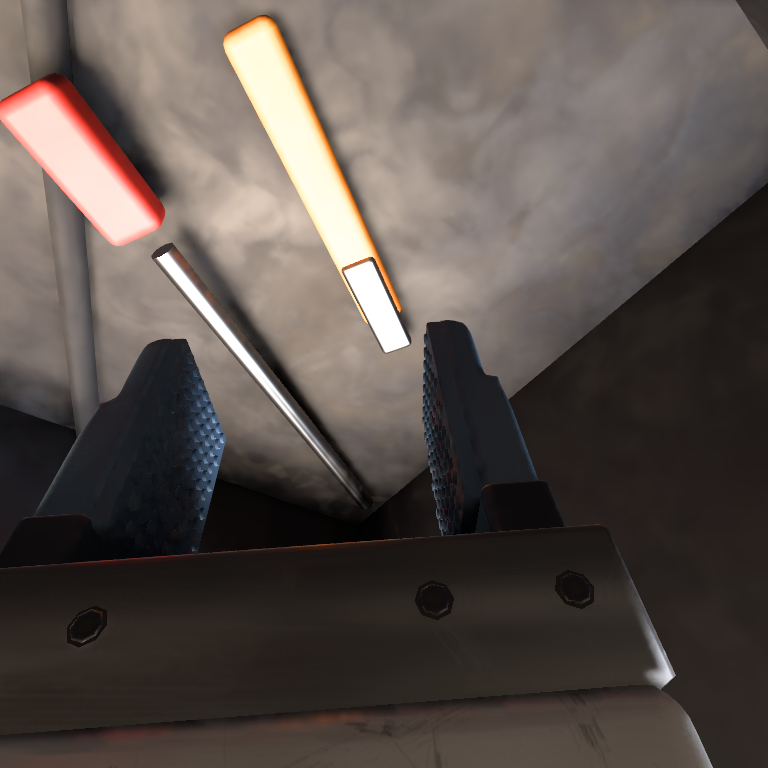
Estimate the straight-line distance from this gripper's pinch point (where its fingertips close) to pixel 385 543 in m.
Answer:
0.070

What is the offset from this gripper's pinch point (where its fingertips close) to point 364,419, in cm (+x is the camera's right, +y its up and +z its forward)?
(0.5, -2.4, 19.2)

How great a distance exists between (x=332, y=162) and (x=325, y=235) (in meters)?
0.033

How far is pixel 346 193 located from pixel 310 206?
0.017 m

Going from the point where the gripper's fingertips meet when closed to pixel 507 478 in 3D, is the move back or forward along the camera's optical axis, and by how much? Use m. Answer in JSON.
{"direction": "back", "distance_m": 0.049}

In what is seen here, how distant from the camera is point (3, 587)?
0.207 ft

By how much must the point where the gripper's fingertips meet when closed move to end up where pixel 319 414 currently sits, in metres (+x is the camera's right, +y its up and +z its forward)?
(-0.025, -0.020, 0.186)

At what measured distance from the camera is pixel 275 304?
258 mm

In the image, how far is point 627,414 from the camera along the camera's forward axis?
238 millimetres

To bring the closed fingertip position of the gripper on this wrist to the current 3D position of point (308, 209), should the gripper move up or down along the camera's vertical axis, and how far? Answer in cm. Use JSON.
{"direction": "up", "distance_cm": 8.0}

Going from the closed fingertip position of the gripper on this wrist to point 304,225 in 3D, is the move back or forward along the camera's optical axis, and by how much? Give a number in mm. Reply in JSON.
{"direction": "forward", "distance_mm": 100}

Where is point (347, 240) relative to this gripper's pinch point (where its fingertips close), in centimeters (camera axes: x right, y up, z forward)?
(0.1, 6.8, 9.5)

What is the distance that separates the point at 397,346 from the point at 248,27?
0.506ft

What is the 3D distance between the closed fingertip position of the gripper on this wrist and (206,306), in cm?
12.8

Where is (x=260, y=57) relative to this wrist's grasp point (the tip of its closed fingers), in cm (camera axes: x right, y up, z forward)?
(-2.7, 12.1, 4.6)

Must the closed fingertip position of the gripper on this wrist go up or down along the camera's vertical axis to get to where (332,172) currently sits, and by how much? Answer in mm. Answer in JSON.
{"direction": "up", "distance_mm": 91}

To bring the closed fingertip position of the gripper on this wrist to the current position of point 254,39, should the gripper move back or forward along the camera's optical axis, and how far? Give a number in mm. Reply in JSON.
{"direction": "forward", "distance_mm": 42}

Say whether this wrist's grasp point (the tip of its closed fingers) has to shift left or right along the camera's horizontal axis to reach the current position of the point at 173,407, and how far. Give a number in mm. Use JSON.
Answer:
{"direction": "left", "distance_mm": 28}

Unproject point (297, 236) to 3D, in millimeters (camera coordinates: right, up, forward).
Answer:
(-42, 72, 233)

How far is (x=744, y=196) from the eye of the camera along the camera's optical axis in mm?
232
